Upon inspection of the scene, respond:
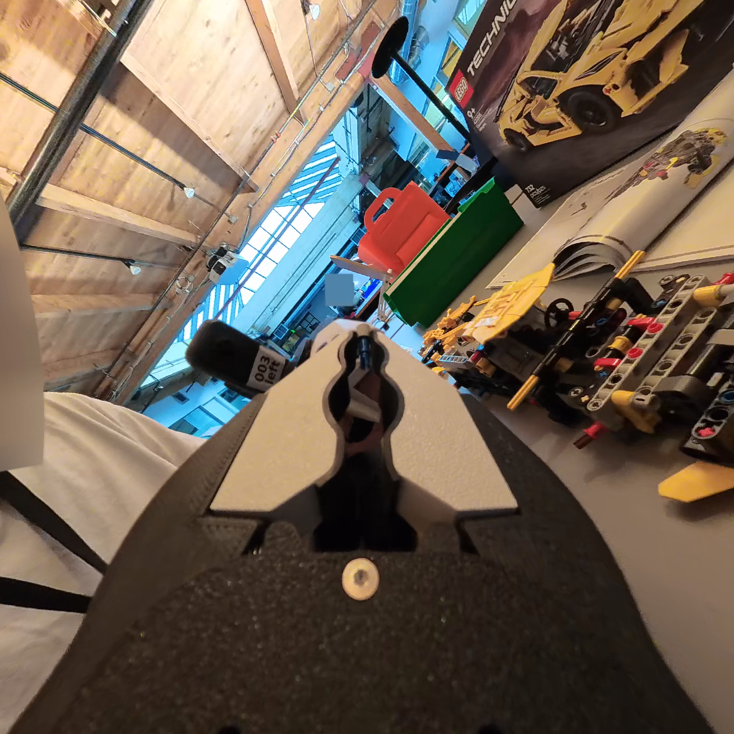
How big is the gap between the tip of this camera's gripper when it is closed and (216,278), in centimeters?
528.3

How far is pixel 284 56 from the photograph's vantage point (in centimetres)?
342.8

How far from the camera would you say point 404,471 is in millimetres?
72

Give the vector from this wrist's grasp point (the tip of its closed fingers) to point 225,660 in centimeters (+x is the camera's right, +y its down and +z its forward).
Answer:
(-1.8, 5.5, -11.1)

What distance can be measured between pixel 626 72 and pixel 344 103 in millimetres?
5584

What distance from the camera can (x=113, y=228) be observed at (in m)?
3.477

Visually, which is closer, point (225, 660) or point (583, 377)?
point (225, 660)

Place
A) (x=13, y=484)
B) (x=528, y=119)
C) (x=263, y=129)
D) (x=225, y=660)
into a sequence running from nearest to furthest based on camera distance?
1. (x=225, y=660)
2. (x=13, y=484)
3. (x=528, y=119)
4. (x=263, y=129)

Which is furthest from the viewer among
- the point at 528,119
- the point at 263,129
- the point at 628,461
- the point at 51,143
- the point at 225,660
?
the point at 263,129

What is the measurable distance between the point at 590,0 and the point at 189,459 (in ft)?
1.769

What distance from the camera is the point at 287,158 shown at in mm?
4603

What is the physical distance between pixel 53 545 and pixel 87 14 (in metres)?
3.154

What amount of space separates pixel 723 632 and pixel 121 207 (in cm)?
470.6

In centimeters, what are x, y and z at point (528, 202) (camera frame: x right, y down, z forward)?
(35.0, -35.7, 66.6)

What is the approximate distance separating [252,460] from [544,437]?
0.186 metres

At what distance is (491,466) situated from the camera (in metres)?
0.073

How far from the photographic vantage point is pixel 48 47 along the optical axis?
2.014 m

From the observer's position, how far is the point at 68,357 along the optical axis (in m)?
4.168

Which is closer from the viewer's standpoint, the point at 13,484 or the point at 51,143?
the point at 13,484

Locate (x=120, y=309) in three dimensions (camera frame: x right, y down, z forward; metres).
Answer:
(-3.218, -0.753, 4.028)

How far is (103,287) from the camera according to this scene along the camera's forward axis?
3971 mm

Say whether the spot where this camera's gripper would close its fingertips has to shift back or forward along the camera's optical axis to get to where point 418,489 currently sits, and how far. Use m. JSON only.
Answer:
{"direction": "back", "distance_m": 0.085}

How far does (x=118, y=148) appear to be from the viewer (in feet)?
9.431

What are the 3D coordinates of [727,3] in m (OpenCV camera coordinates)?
(0.304, -0.306, 0.259)

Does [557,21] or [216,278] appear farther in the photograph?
[216,278]

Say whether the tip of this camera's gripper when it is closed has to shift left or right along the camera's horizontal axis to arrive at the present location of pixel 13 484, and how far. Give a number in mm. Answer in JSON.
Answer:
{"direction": "left", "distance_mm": 277}

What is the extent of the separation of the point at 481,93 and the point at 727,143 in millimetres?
377
